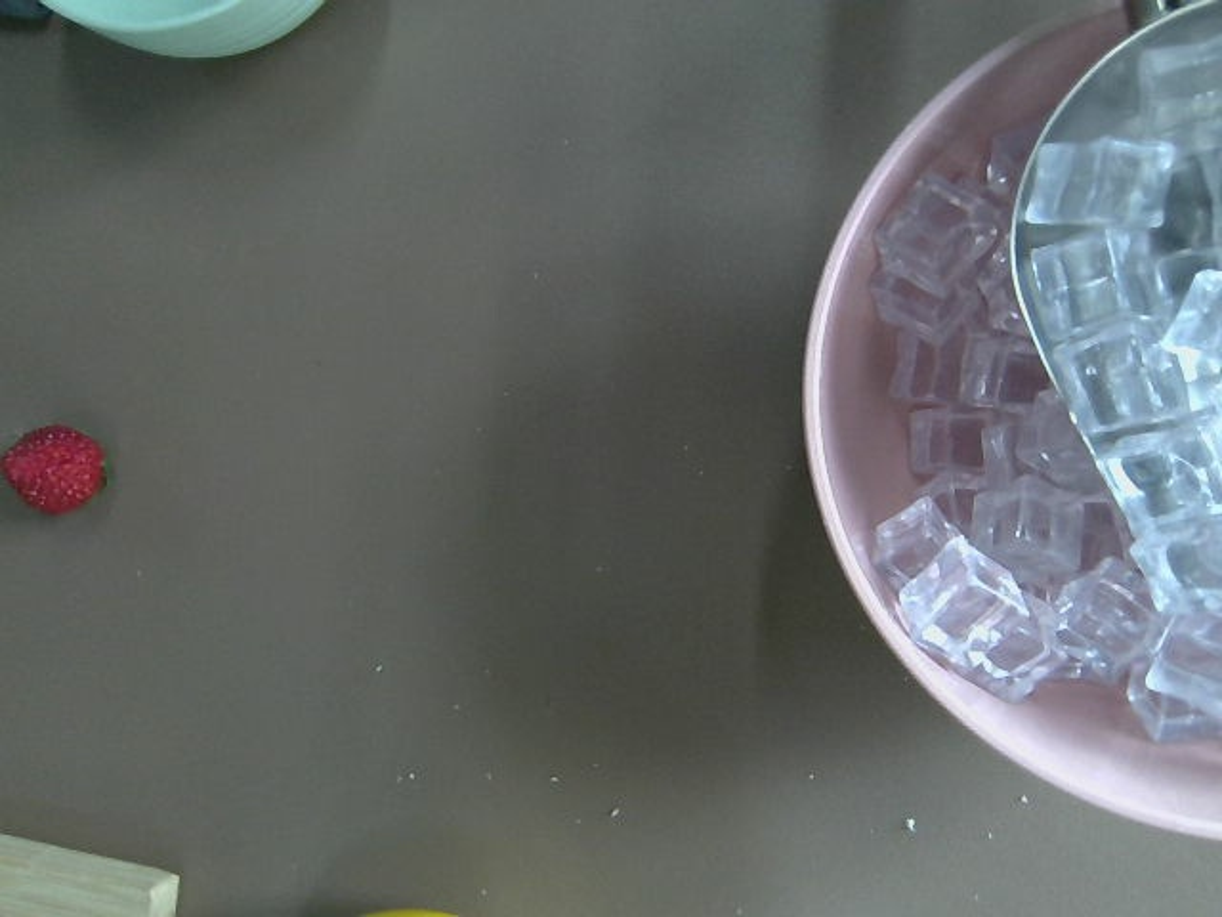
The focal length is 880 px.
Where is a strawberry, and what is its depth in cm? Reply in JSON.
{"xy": [52, 467], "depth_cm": 31.6}
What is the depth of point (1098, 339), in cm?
21.6
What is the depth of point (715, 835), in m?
0.30
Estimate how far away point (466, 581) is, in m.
0.32
